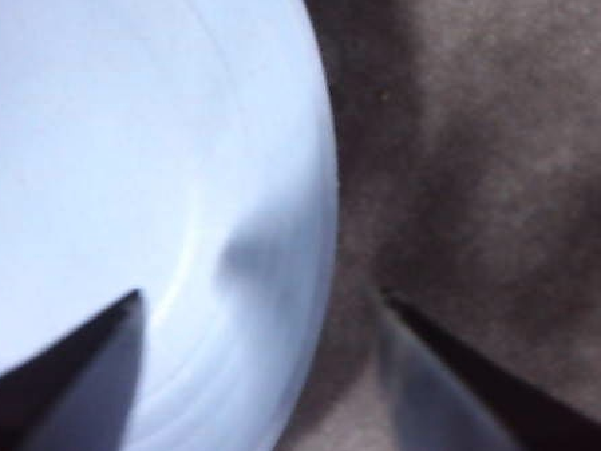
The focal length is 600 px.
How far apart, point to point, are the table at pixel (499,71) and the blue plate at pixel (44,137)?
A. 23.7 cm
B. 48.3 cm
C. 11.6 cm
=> C
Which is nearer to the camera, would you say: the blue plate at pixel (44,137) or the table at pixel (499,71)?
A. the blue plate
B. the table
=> B
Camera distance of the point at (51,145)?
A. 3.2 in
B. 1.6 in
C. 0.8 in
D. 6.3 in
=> D
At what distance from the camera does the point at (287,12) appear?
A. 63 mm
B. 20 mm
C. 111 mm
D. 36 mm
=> C
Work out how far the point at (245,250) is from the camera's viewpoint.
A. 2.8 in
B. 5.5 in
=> B
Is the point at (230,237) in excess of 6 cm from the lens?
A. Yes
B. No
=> A
